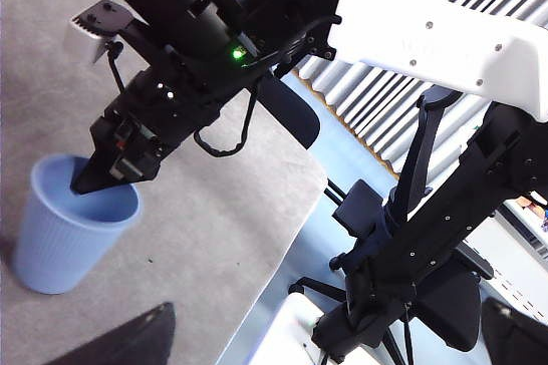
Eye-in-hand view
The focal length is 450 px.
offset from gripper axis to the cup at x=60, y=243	Left 21.0 cm; down 6.9 cm
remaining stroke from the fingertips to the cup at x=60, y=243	21.6 cm
